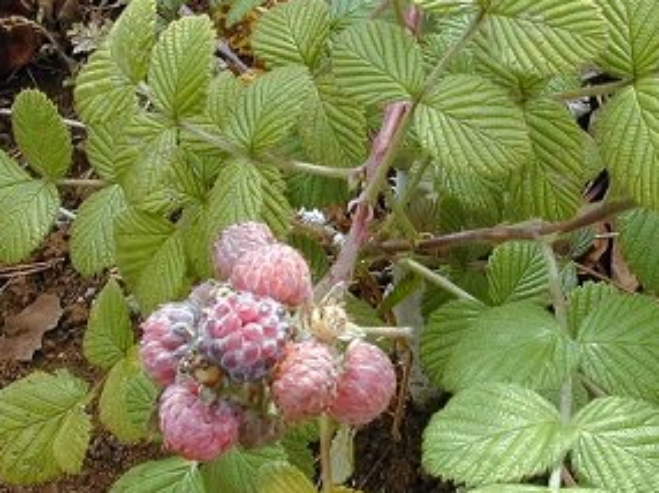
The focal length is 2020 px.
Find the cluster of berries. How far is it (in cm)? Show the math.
Location: (256, 351)
Opposite edges: (141, 353), (381, 351)
Apparent size = √((381 - 141)² + (353 - 351)²) = 240 px
True size ≈ 3.7 cm
Distance = focal length × true size / apparent size = 2020 × 3.7 / 240 = 31.1 cm
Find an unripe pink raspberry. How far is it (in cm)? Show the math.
Location: (243, 335)
Opposite edges: (203, 312), (279, 355)
Apparent size = √((279 - 203)² + (355 - 312)²) = 87 px
True size ≈ 1.3 cm
Distance = focal length × true size / apparent size = 2020 × 1.3 / 87 = 30.2 cm
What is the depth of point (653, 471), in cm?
32.3
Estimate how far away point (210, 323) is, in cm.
30.6
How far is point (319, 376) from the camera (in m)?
0.304
